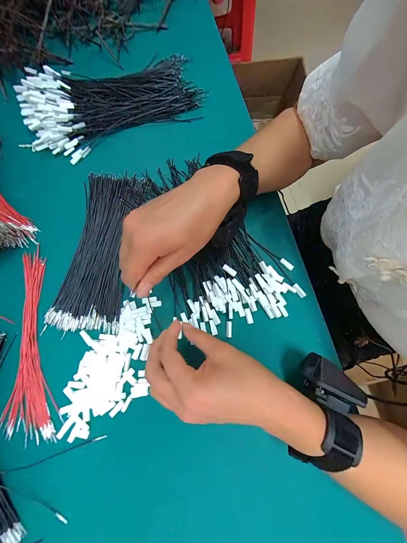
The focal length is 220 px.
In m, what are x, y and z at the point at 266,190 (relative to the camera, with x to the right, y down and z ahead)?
(0.085, -0.109, 0.294)

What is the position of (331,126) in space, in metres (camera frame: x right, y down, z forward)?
(0.138, -0.157, 0.235)

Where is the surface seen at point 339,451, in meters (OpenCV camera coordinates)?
(0.114, 0.151, 0.183)

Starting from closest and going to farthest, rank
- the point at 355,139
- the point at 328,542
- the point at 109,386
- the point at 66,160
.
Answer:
the point at 355,139 → the point at 109,386 → the point at 66,160 → the point at 328,542

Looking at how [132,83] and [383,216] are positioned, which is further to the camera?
[132,83]

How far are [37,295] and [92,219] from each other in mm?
127

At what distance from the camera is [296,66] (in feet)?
3.288

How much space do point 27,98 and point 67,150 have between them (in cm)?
8.5

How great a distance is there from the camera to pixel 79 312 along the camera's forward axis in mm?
281

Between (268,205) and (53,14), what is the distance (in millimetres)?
489

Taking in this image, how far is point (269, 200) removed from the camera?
1.041 ft

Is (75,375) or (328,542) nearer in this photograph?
(75,375)

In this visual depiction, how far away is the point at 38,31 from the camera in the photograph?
36.6 cm

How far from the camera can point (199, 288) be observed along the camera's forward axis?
29.0 centimetres

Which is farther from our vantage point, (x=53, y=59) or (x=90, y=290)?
(x=53, y=59)

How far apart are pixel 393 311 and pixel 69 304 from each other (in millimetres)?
383

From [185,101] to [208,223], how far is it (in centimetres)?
28.3

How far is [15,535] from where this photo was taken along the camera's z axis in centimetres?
22.8

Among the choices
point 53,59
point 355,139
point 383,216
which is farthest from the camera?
point 53,59

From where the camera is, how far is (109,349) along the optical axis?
0.272m

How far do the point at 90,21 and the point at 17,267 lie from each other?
437 mm

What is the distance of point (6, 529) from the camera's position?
22.5 cm

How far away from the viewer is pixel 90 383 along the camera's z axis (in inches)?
10.46
